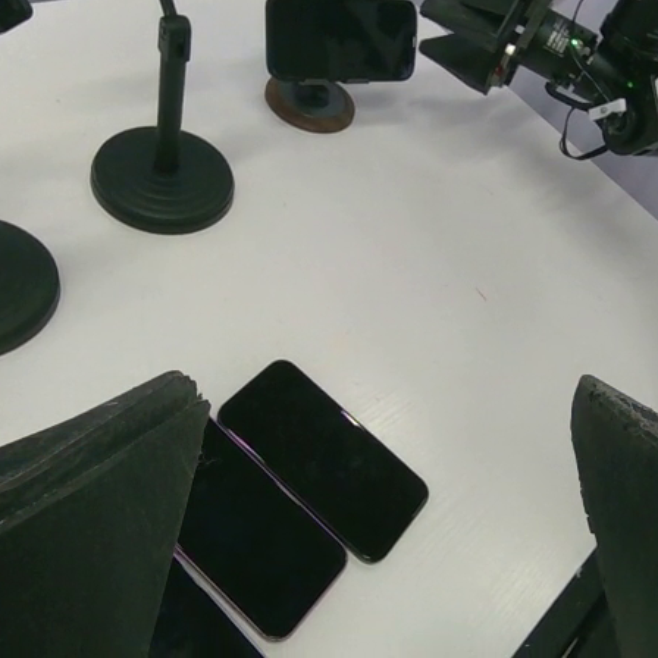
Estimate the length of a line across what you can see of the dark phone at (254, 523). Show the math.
True size ≈ 6.6 cm
Edges: (203, 575), (284, 493)
Size in pixels = √((284 − 203)² + (575 − 493)²) = 115 px
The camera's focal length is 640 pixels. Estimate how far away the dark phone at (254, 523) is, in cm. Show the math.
Distance = focal length × true size ÷ size in pixels = 640 × 6.6 ÷ 115 = 36.7 cm
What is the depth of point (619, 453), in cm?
11.3
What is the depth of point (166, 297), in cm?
47.1
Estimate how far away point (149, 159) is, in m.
0.520
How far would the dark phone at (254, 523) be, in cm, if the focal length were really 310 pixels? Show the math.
Distance = focal length × true size ÷ size in pixels = 310 × 6.6 ÷ 115 = 17.8 cm
